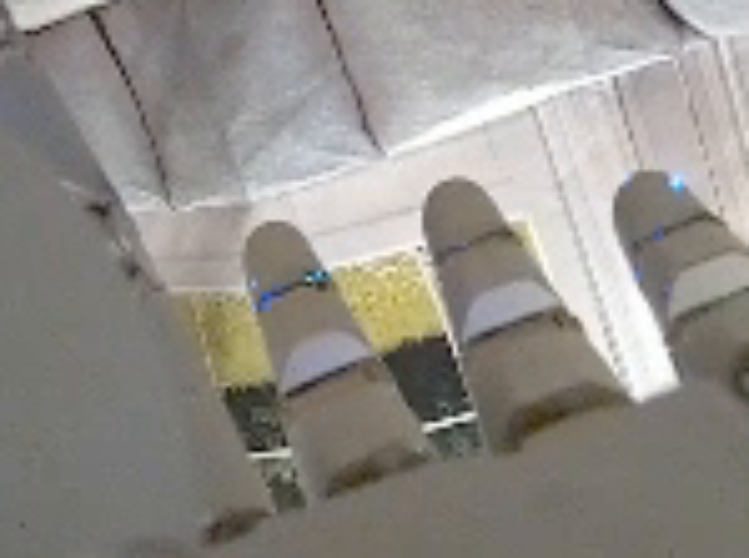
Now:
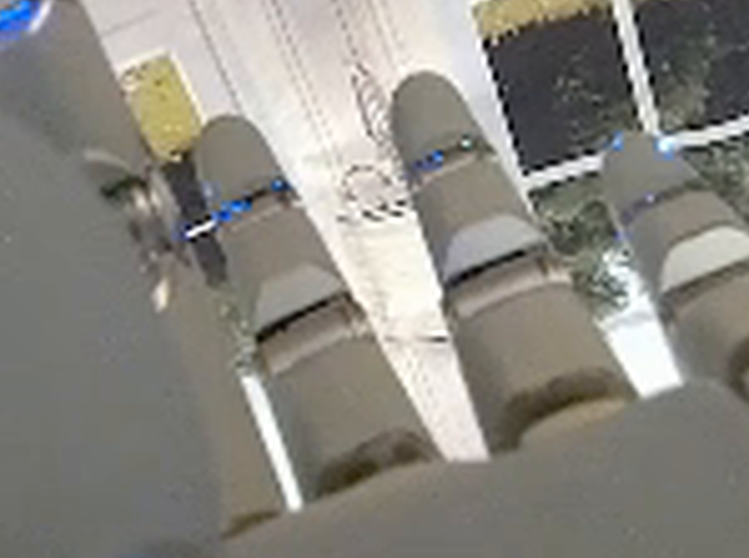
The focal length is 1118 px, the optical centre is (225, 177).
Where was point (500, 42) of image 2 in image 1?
out of view
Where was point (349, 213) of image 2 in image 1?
hidden
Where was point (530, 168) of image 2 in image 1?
out of view
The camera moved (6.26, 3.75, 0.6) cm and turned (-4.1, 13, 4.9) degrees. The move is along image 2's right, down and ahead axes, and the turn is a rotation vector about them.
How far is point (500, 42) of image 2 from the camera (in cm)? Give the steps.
In image 1: out of view, so can't triangulate
Depth ≈ 70.8 cm
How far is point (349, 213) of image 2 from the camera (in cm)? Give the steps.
In image 1: hidden, so can't triangulate
Depth ≈ 78.2 cm
